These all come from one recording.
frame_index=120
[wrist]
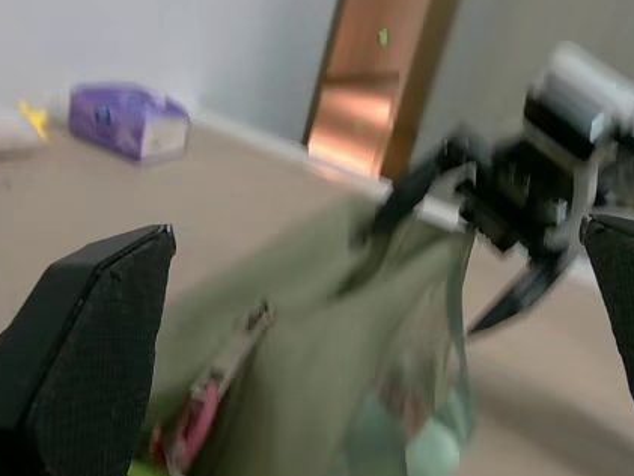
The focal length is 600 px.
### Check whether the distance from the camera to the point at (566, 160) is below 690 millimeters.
Yes.

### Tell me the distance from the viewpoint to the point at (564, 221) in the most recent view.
328 millimeters.

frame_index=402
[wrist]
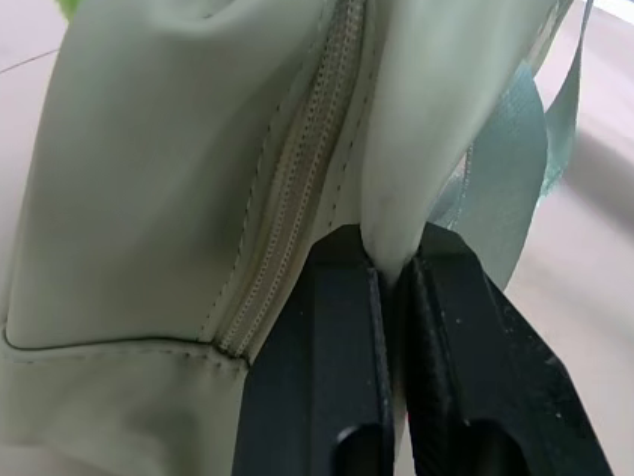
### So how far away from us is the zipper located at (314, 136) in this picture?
98 millimeters.

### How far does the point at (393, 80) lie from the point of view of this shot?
83 millimeters.

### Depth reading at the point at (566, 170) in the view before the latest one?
315 millimeters.

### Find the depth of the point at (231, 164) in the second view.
99 millimeters.

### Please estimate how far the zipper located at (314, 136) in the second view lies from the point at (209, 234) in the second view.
25 millimeters.

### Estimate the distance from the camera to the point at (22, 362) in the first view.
63 millimeters.

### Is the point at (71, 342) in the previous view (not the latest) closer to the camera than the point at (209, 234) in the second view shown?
Yes.

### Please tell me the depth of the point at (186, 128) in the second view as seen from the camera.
93 millimeters.

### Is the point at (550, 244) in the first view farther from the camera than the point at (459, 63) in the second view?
Yes.

